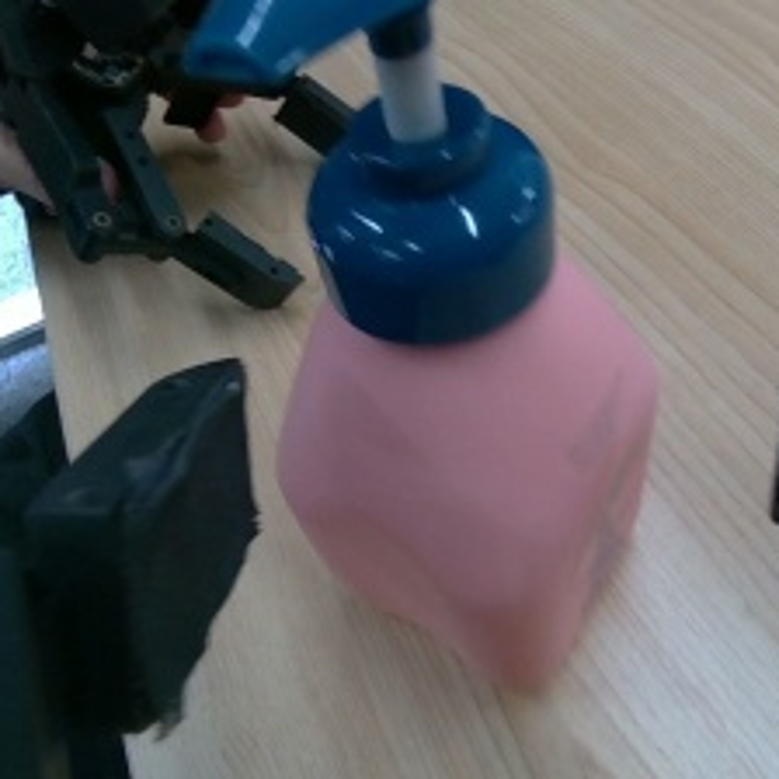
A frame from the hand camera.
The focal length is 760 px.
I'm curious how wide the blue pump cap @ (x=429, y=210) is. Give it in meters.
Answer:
About 0.035 m
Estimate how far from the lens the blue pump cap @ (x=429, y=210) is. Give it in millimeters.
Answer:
About 103 mm
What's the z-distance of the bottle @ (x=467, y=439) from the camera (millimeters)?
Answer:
About 123 mm
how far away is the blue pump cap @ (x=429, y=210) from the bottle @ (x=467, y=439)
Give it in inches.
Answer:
About 1.6 in
